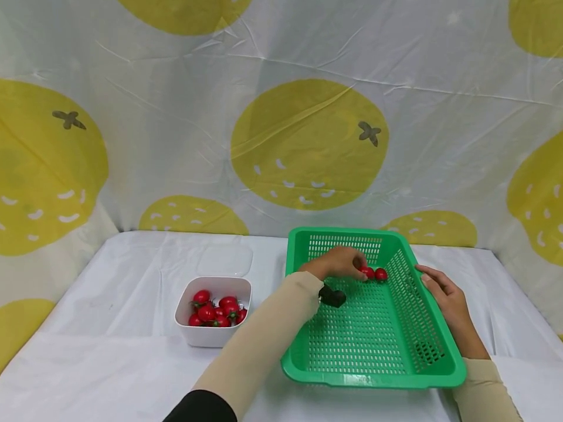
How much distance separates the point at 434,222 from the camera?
2.206 ft

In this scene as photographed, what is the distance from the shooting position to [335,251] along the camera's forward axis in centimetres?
51.3

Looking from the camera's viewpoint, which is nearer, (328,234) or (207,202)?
(328,234)

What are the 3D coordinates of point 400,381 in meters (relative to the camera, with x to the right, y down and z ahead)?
(0.163, 0.260, 0.367)

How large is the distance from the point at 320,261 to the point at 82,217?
53.3 cm

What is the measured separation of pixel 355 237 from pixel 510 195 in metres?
0.370

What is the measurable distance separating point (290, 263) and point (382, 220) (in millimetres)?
288

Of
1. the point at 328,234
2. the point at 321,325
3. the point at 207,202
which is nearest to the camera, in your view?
the point at 321,325

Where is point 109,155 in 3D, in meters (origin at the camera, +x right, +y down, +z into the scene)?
(-0.368, -0.134, 0.615)

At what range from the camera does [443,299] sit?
462 mm

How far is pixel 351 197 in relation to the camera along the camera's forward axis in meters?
0.645

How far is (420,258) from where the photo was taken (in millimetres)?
691

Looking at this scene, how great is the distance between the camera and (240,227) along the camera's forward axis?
732 mm

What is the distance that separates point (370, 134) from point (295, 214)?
27.2 cm

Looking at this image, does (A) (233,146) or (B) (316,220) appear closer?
(A) (233,146)

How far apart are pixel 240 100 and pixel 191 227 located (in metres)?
0.400

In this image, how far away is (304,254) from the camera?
24.26 inches

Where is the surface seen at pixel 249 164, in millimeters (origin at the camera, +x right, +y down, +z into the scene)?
(-70, -113, 612)

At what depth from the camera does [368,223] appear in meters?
0.697

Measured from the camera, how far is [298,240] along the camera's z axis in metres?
0.598

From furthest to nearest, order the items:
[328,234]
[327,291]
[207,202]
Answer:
[207,202] → [328,234] → [327,291]

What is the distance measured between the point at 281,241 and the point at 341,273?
0.269 meters

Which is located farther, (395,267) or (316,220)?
(316,220)
